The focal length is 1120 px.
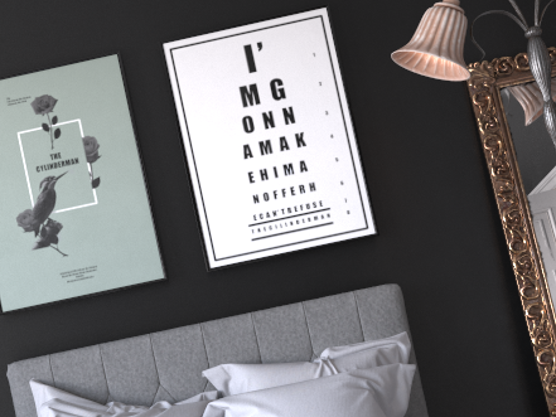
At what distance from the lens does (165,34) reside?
5194 mm

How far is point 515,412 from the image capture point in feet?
16.9

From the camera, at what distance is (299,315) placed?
4.96m

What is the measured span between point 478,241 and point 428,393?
73 cm

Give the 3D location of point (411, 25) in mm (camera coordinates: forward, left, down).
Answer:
(5273, -597, -827)

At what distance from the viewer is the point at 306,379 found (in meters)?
4.72

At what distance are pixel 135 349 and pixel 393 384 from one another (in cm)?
114

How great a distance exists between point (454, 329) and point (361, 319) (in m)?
0.47

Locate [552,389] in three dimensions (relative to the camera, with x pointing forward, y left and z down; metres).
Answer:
(5.00, -1.18, 0.79)

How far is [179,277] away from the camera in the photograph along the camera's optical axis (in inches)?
201

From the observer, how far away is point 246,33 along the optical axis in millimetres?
5167

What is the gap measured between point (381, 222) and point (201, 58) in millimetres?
1108

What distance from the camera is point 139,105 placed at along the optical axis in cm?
516

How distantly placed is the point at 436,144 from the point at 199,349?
1.43m

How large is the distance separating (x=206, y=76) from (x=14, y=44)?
91 centimetres

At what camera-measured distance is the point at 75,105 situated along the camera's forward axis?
509 cm

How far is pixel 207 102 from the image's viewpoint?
513 centimetres

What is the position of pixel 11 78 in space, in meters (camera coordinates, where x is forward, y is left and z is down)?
(5.08, 1.22, -0.60)
